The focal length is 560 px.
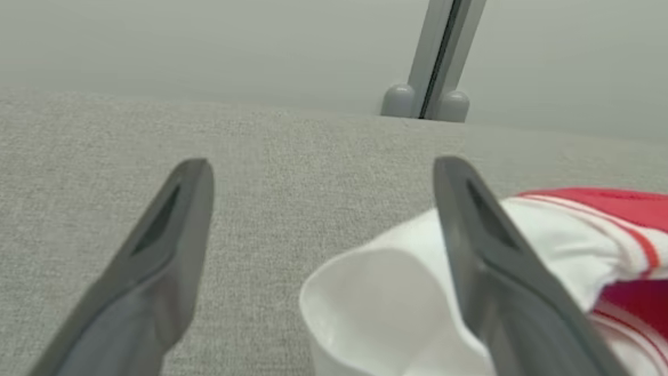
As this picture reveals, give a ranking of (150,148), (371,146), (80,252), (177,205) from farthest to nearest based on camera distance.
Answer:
(371,146) > (150,148) > (80,252) > (177,205)

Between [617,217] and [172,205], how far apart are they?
0.394ft

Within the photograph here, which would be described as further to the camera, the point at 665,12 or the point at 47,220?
the point at 665,12

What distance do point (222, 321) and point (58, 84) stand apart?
574mm

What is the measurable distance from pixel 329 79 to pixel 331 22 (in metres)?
0.08

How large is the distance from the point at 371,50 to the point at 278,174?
42.9cm

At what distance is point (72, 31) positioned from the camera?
64.2 centimetres

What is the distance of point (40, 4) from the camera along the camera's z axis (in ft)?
2.03

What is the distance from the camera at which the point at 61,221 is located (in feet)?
0.82

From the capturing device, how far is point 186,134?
0.33 m

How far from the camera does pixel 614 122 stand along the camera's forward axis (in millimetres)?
792

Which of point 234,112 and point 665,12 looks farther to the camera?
point 665,12

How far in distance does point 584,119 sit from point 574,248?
0.72 m

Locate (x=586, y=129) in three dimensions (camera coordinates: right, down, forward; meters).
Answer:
(0.361, -0.083, 0.796)

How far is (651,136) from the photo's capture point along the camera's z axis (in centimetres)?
81.1

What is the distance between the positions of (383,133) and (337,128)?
0.03 m

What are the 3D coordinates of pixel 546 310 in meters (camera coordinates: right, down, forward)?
(0.028, 0.016, 0.076)

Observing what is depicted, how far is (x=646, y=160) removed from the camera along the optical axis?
40.3 centimetres

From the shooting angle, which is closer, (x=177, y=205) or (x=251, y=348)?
(x=177, y=205)

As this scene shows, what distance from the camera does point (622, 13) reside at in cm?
68.8

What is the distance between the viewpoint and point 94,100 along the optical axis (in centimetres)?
35.6

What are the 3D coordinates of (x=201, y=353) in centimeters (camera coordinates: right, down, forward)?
(-4.7, 5.9, 20.8)

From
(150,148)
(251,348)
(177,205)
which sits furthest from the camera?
(150,148)
